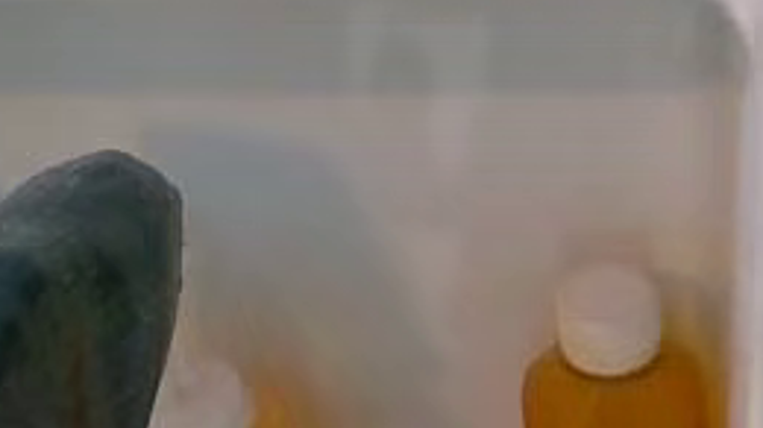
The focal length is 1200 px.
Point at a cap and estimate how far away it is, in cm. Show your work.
Location: (605, 300)
Edges: (608, 265), (608, 376)
Size in pixels = 376 − 265 = 111 px
True size ≈ 3.2 cm
Depth = focal length × true size / size in pixels = 1200 × 3.2 / 111 = 34.6 cm
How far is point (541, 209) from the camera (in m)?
0.336
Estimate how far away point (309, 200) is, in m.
0.347
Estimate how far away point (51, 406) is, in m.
0.073
